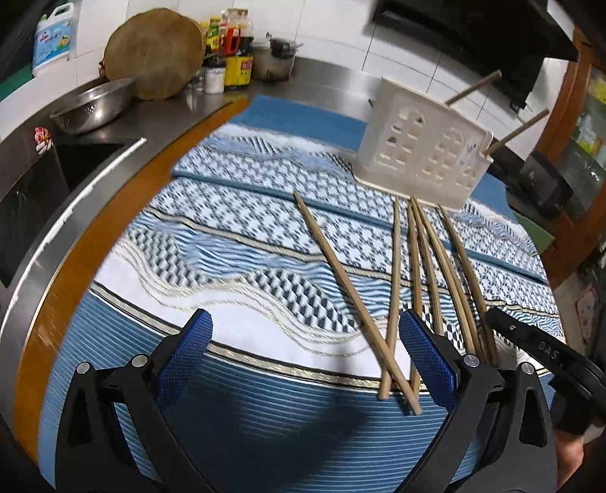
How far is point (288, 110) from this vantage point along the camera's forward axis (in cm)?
42.7

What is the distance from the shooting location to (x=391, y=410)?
13.0 centimetres

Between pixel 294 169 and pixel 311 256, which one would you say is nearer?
pixel 311 256

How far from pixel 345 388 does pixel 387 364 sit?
1.47 inches

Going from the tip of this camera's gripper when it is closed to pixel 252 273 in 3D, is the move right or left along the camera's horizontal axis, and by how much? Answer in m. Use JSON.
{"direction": "left", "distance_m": 0.042}

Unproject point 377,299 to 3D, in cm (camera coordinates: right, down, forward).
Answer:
(6.2, 4.6, 19.0)

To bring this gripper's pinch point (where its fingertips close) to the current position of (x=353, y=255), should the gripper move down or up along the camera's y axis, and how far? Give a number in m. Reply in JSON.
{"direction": "up", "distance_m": 0.026}

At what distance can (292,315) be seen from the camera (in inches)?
6.57

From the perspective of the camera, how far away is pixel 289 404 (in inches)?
4.93

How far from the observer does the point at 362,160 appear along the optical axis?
0.941 feet

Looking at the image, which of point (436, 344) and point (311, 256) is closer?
point (436, 344)

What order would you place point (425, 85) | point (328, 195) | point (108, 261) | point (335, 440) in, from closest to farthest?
point (335, 440) → point (108, 261) → point (328, 195) → point (425, 85)

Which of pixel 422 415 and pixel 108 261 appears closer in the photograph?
pixel 422 415

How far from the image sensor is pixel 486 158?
0.238 meters

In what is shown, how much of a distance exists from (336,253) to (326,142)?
0.237 meters

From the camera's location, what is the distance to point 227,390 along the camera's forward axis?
0.123 meters

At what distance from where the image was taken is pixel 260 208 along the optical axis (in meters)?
0.231

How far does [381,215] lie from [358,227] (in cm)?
3.8

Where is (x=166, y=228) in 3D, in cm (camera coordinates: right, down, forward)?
(-13.2, -1.6, 19.3)

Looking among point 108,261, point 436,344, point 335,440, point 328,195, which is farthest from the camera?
point 328,195

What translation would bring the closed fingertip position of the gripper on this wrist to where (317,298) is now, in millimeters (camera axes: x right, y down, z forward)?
(9, 7, 49)

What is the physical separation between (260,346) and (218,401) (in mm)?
49

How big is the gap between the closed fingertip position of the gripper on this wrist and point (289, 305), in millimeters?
45

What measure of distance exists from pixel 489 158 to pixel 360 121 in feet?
0.994

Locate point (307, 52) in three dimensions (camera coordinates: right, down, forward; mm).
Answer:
(7, -861, 786)

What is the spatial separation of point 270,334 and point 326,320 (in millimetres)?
43

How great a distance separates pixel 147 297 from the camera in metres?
0.147
